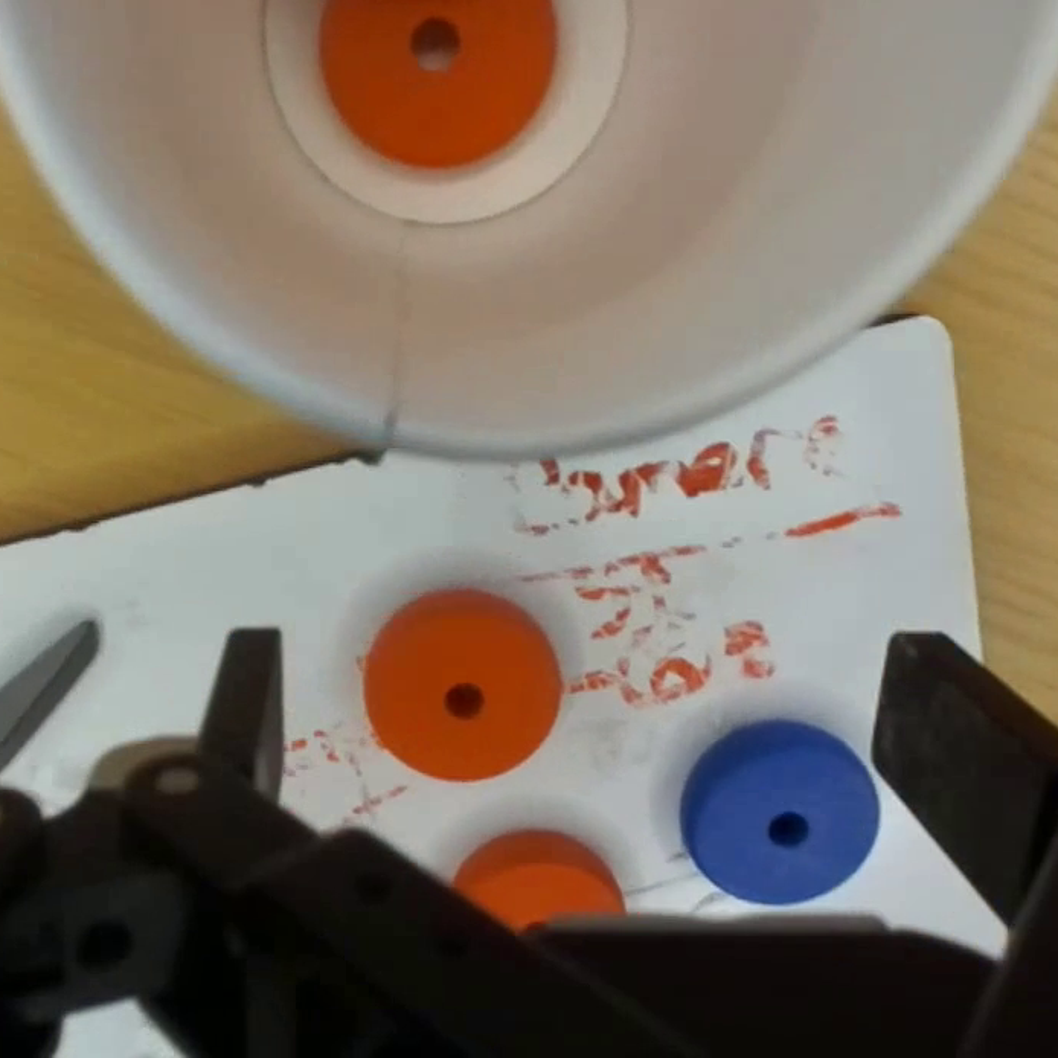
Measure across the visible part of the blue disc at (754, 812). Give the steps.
Actual span ~ 3.9 cm
Opposite edges: (680, 812), (880, 812)
Span in the image = 880 - 680 = 200 px
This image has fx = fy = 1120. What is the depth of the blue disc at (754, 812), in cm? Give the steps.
Depth = focal length * actual span / span in the image = 1120 * 3.9 / 200 = 21.8 cm
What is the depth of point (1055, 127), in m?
0.196
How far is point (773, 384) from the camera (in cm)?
9.9
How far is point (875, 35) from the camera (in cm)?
11.0
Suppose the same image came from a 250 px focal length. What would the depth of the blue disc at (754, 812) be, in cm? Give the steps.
Depth = focal length * actual span / span in the image = 250 * 3.9 / 200 = 4.9 cm
